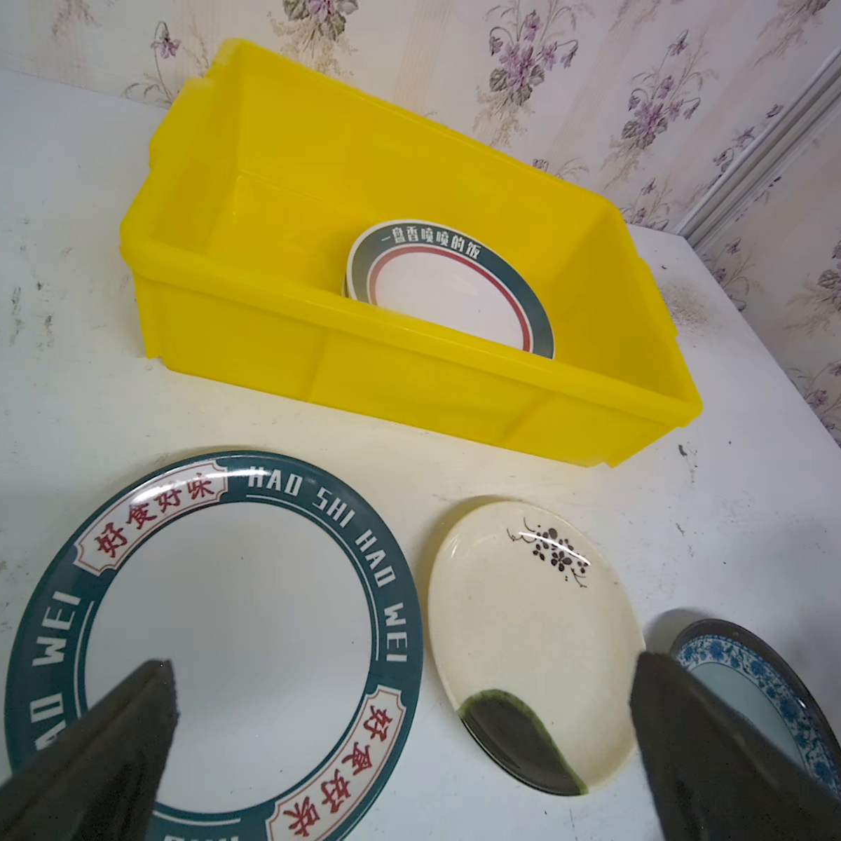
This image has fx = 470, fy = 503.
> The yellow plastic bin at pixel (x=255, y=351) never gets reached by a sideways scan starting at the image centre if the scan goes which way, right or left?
right
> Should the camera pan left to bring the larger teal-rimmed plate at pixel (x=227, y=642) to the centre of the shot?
yes
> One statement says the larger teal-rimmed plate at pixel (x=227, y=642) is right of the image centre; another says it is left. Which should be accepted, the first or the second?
the second
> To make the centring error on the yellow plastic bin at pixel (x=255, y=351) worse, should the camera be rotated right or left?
right
